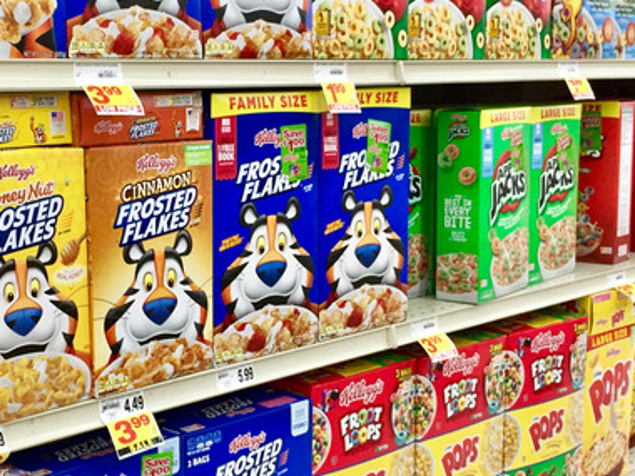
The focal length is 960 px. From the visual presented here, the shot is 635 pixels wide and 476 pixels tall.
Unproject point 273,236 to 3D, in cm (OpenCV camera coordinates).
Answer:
(-8, 0, 173)

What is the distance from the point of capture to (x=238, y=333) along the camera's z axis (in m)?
1.70

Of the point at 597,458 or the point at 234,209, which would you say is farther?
the point at 597,458

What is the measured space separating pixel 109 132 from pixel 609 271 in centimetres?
158

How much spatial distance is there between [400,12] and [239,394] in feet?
2.67

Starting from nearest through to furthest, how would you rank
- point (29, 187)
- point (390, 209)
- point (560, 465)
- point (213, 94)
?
point (29, 187) < point (213, 94) < point (390, 209) < point (560, 465)

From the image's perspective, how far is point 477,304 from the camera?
220 centimetres

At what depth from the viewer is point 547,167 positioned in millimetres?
2378

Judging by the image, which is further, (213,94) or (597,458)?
(597,458)

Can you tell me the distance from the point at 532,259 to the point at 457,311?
0.32 meters

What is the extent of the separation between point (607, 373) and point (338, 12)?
1300mm

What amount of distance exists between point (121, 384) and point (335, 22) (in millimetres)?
779

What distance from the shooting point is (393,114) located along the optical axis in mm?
1935

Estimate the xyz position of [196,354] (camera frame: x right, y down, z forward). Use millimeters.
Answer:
(-206, 199, 1620)

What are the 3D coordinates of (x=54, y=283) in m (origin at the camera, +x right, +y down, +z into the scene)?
(-0.39, 0.07, 1.40)

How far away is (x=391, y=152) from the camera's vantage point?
6.37 ft

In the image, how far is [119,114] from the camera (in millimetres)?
1378

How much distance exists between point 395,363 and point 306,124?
0.55m

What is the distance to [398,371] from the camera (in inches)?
78.9

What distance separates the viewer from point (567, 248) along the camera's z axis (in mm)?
2502

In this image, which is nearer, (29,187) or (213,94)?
(29,187)

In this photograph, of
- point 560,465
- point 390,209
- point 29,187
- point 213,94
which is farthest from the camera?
point 560,465

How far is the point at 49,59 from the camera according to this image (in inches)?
52.7
